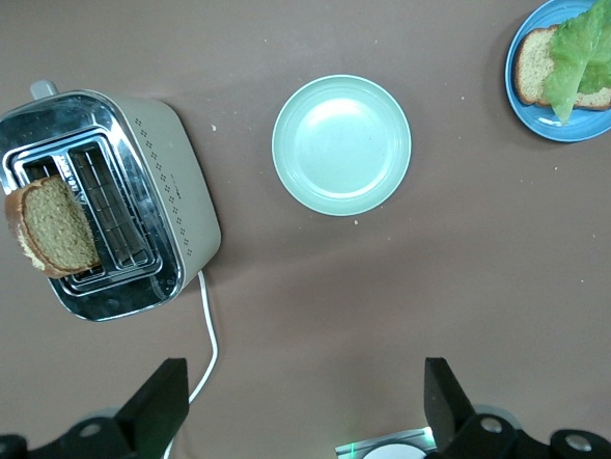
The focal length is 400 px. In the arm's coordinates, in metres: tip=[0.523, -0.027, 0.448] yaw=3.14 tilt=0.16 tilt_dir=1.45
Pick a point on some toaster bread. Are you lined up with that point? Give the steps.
Toaster bread: pixel (50, 225)
Spot straight below the gripper: (331, 183)
Gap right in the picture ~ -0.287 m
Gap up in the picture ~ -0.005 m
Picture right, in the arm's axes = (cos(yaw), sin(yaw)) = (cos(3.14), sin(3.14)) = (-1.000, 0.002)
Picture up, in the arm's axes = (-sin(yaw), cos(yaw)) = (-0.002, -1.000)
Move = gap right * picture right + gap up * picture up = -0.287 * (-1.000, 0.002) + (-0.005) * (-0.002, -1.000) = (0.287, 0.004) m
Goal = tip + move = (0.523, -0.027) + (0.287, 0.004) = (0.810, -0.023) m
Distance to move = sqrt(0.287**2 + 0.004**2) = 0.287 m
Lined up (within 0.02 m)? 0.287 >= 0.02, so no
